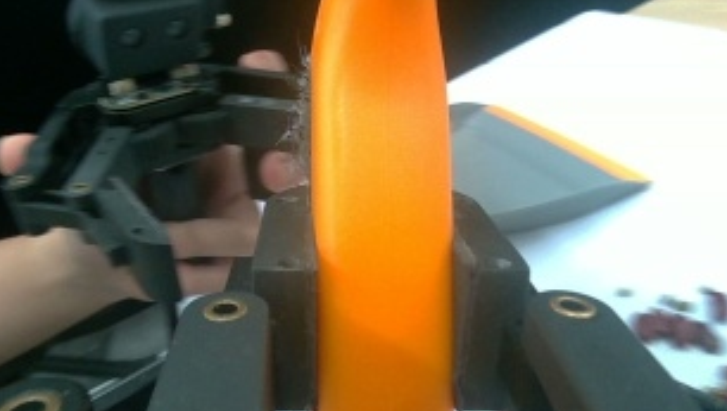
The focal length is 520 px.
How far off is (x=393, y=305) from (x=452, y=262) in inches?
0.48

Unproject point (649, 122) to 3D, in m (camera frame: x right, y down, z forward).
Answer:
(0.203, -0.059, 0.385)

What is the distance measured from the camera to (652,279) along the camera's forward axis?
277 mm

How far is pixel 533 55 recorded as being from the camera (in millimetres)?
529

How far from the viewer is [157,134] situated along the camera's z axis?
20.8 centimetres

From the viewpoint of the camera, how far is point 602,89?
442 millimetres

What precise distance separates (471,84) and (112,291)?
1.250ft

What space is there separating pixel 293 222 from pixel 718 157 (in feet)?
1.104

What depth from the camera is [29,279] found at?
0.295 meters

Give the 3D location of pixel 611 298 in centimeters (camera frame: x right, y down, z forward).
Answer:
(12.9, 4.9, 27.5)

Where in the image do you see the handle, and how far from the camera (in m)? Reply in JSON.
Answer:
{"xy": [381, 245], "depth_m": 0.078}

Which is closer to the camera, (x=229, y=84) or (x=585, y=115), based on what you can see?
(x=229, y=84)

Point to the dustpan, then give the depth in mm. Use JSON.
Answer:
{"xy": [540, 169], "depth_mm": 377}

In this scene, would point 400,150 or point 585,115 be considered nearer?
point 400,150

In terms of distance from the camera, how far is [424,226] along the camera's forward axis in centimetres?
7.9

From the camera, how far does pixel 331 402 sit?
7.9cm

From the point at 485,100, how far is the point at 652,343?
0.290 m

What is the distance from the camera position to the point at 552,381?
0.064 metres

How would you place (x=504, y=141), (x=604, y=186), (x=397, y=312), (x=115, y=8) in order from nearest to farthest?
(x=397, y=312) < (x=115, y=8) < (x=604, y=186) < (x=504, y=141)
